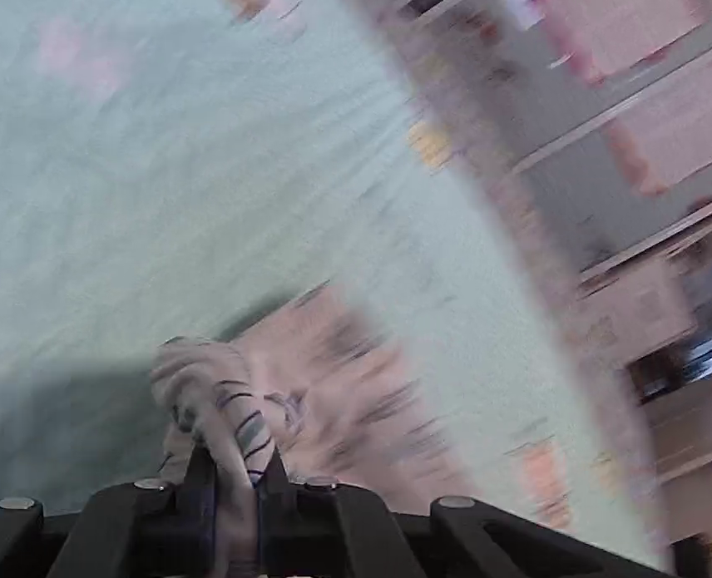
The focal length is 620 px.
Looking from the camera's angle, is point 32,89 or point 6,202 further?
point 32,89

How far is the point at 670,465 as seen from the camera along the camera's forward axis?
103.87 inches

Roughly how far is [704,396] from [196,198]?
3.46 meters

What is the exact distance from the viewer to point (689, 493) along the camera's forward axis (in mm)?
2732

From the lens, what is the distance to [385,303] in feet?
1.43

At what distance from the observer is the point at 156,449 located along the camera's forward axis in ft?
0.67

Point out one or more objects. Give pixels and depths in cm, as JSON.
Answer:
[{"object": "garment", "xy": [220, 402], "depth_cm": 13.6}]

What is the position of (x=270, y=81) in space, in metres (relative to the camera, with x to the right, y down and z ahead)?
(-0.060, -0.155, 0.442)

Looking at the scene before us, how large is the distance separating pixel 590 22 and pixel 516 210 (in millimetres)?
1403

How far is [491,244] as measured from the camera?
842 millimetres

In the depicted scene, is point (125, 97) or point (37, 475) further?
point (125, 97)

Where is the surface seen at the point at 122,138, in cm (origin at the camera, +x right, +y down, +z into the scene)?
(-10.4, -7.0, 26.3)

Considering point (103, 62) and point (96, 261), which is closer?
point (96, 261)

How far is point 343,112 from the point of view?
0.55 meters

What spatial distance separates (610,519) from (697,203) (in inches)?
75.92

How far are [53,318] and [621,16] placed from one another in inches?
96.80

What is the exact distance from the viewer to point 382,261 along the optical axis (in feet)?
1.52

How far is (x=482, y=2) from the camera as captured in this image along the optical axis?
7.212 feet
